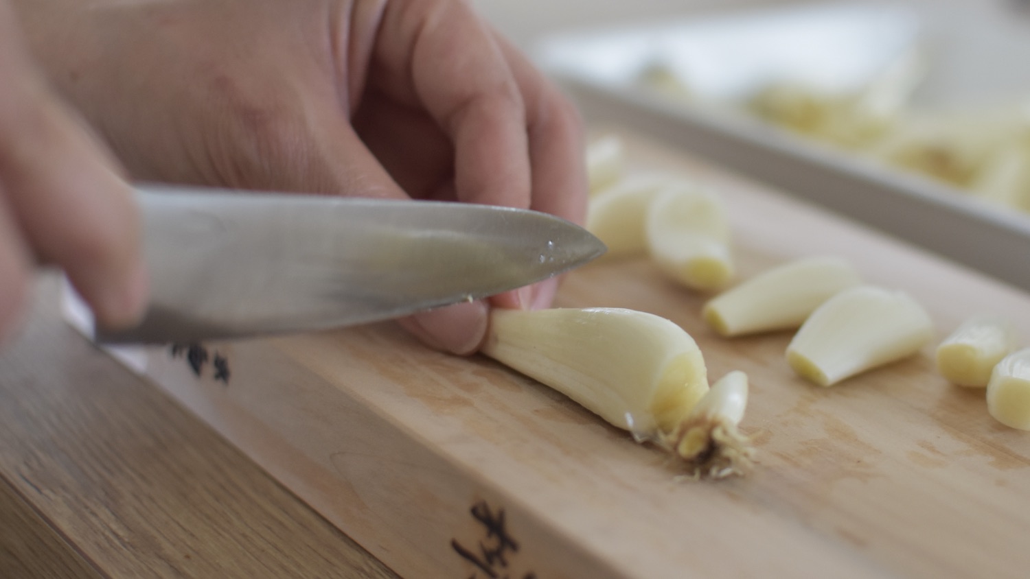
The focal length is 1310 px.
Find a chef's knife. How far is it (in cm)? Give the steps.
Position in the image: (331, 259)
Edge pixels: (150, 272), (603, 247)
Apparent size = √((603 - 150)² + (272 - 247)²) = 454 px
Physical size ≈ 12.5 cm
Depth = focal length · physical size / apparent size = 1310 · 12.5 / 454 = 36.1 cm
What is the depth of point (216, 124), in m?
0.426
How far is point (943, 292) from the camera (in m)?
0.540
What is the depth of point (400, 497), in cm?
39.7
